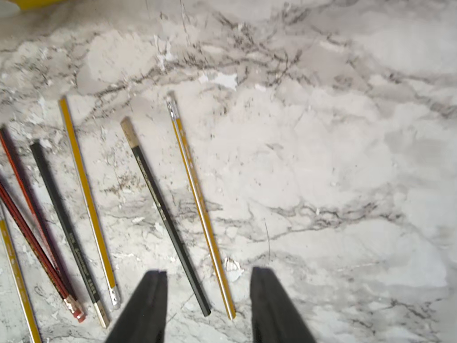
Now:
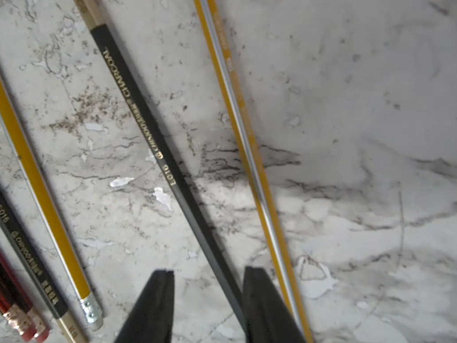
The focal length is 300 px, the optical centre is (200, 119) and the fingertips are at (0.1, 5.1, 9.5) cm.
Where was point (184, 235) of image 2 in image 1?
[169, 248]
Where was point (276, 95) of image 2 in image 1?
[211, 178]
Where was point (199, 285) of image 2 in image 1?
[175, 278]
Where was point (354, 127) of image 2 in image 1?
[244, 193]
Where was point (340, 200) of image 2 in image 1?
[241, 227]
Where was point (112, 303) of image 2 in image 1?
[126, 293]
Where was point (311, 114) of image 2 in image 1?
[226, 187]
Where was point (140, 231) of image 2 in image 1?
[146, 247]
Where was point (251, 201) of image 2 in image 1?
[201, 228]
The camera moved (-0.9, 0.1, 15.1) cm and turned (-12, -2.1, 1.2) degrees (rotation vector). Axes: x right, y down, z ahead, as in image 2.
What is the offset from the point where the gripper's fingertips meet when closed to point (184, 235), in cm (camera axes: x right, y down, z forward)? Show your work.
In image 1: (169, 248)
Lens distortion: small, but non-square pixels can throw off triangulation
Depth ≈ 13.8 cm
Right of the camera ≈ -0.7 cm
Down from the camera ≈ 5.0 cm
From the fingertips = (right, down, depth) - fingertips = (-0.7, 5.0, 13.8) - (0.1, 5.1, 9.5) = (-0.8, -0.1, 4.3) cm
Is that point where the fingertips would close? no
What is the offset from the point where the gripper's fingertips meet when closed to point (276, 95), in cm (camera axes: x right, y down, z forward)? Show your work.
In image 1: (211, 178)
Lens distortion: small
Corrected for the turn = (211, 178) rotated by (12, 2.1, -1.2) degrees = (222, 114)
Disparity in x = 222 - 276 = -54 px
Pixels from centre = 222 - 200 = 22 px
Depth = (focal length × move right - pixels from centre × move ahead) / disparity = (300 × (-0.9) - 22 × 15.1) / (-54) = (-270 - 332.2) / (-54) = -602.2 / (-54) = 11.2 cm
Right of the camera = (x - centre x) × depth / focal length = (276 - 200) × 11.2 / 300 = 2.8 cm
Down from the camera = (y - centre y) × depth / focal length = (95 - 119) × 11.2 / 300 = -0.9 cm
From the fingertips = (right, down, depth) - fingertips = (2.8, -0.9, 11.2) - (0.1, 5.1, 9.5) = (2.7, -6.0, 1.7) cm
Is that point where the fingertips would close? no
